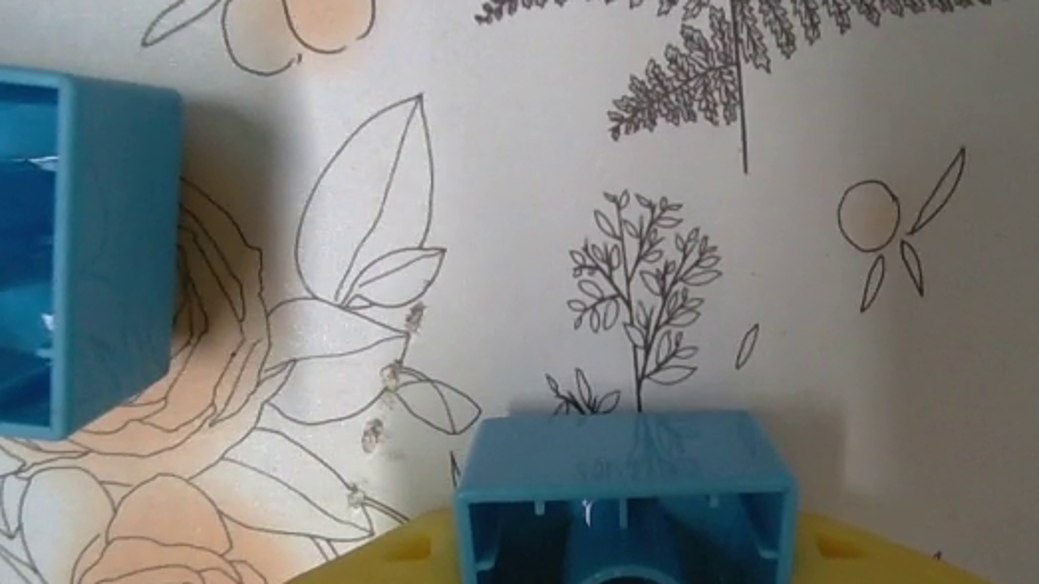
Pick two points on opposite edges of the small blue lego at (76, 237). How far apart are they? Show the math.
Real size ≈ 3.1 cm
Edge pixels: (76, 76), (76, 428)
Size in pixels = 428 − 76 = 352 px
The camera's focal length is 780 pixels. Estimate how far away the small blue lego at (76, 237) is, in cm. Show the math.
Distance from the camera = focal length × real size ÷ size in pixels = 780 × 3.1 ÷ 352 = 6.9 cm
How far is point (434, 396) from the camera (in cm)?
9.3
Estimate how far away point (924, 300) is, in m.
0.10
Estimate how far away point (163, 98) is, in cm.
7.7
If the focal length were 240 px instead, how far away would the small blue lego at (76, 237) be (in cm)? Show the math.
Distance from the camera = focal length × real size ÷ size in pixels = 240 × 3.1 ÷ 352 = 2.1 cm
